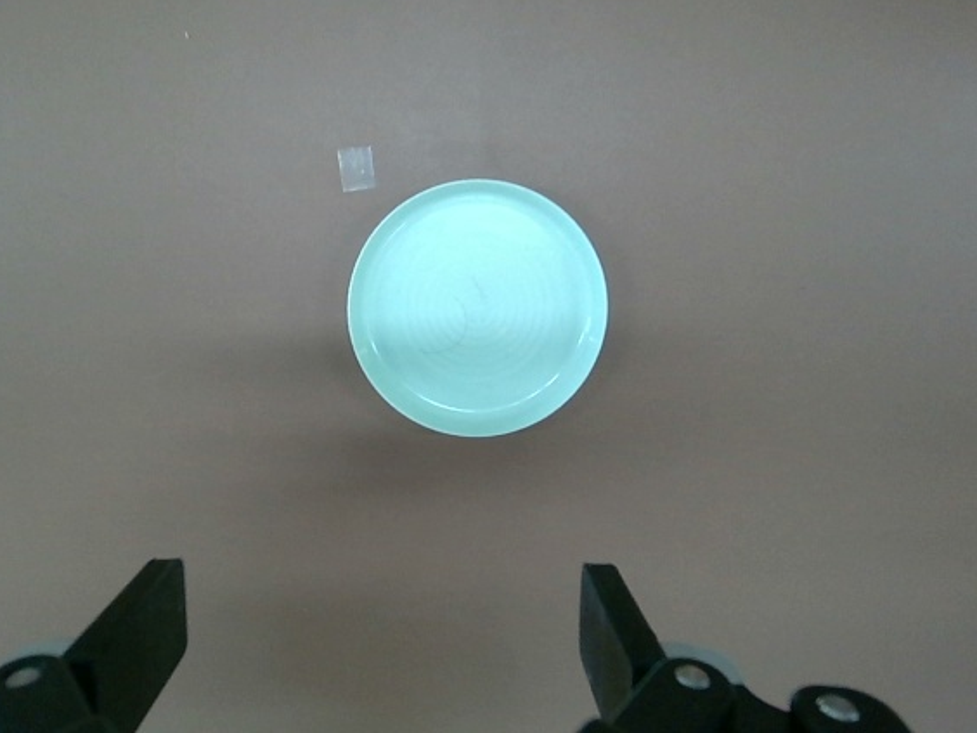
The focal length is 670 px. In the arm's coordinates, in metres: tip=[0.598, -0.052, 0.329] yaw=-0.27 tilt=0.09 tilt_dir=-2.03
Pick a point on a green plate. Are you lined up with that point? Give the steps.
Green plate: pixel (475, 309)
Going straight down, the gripper lands at: (421, 331)
Error right in the image ≈ 0.039 m
Error up in the image ≈ 0.015 m
Image right, in the arm's axes = (cos(yaw), sin(yaw)) = (cos(-0.27), sin(-0.27)) = (0.964, -0.267)
Image up, in the arm's axes = (-sin(yaw), cos(yaw)) = (0.267, 0.964)
Move = error right · image right + error up · image up = 0.039 · (0.964, -0.267) + 0.015 · (0.267, 0.964) = (0.042, 0.004) m
Target = tip + move = (0.598, -0.052) + (0.042, 0.004) = (0.640, -0.048) m
Length of the move = √(0.042² + 0.004²) = 0.042 m
Lined up (within 0.02 m)? 0.042 ≥ 0.02, so no
